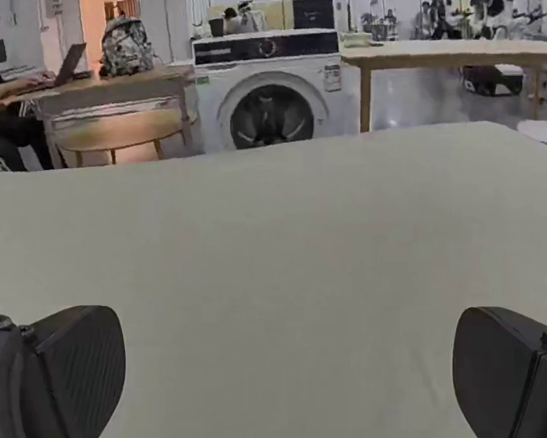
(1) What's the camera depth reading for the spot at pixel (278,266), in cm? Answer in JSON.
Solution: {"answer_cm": 52.4}
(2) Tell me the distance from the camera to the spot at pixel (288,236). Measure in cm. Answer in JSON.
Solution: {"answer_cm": 58.8}
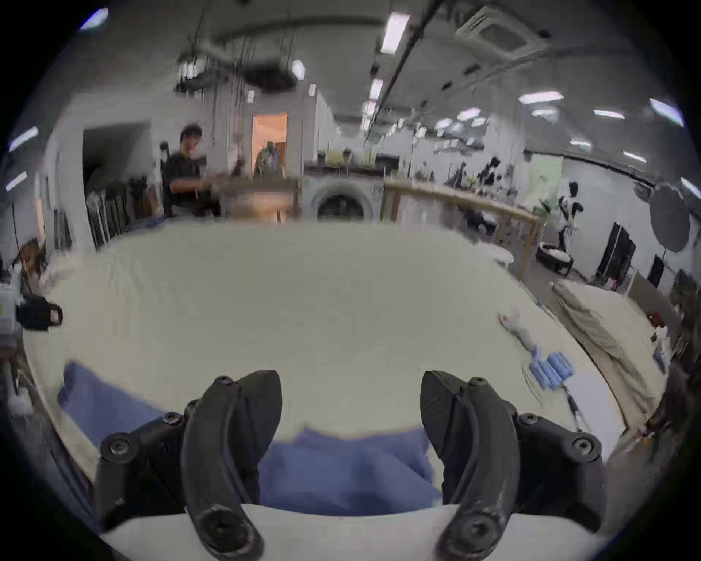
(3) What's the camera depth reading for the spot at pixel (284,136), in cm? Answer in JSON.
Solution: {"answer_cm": 516.6}
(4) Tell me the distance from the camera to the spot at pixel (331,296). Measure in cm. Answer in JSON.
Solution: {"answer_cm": 48.3}
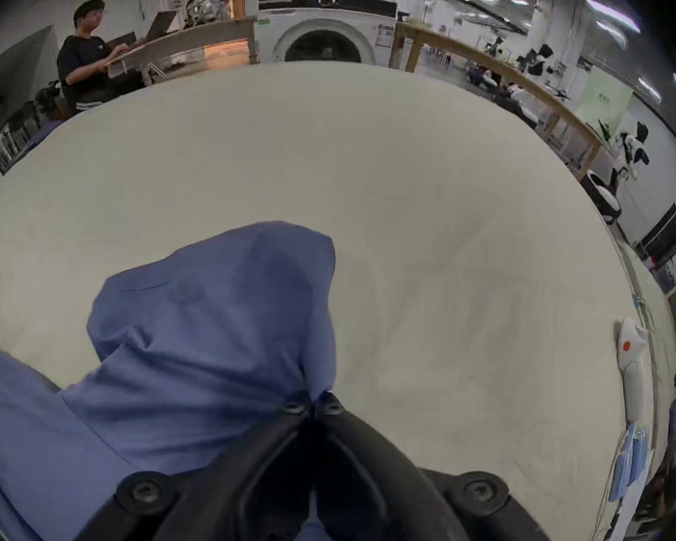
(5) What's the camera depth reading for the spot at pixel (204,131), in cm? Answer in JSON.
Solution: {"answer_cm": 28.4}
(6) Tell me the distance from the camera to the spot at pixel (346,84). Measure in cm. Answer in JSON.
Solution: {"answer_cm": 37.4}
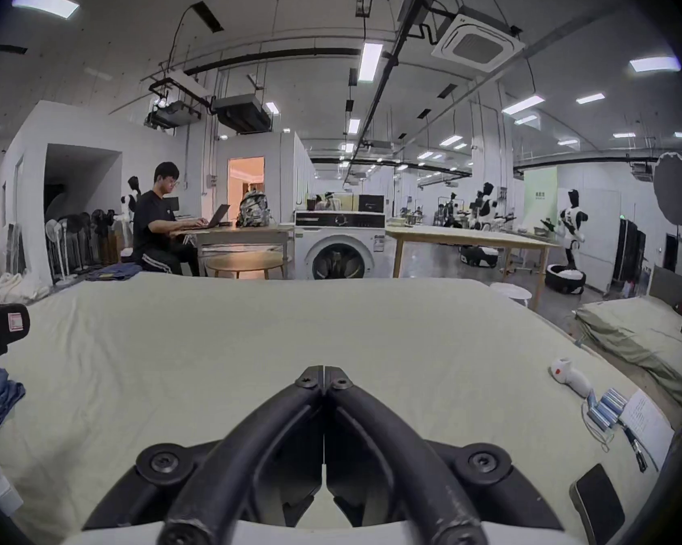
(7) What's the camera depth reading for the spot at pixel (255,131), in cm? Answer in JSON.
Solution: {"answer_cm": 540.4}
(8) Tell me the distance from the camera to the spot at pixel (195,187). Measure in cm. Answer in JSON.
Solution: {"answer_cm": 504.1}
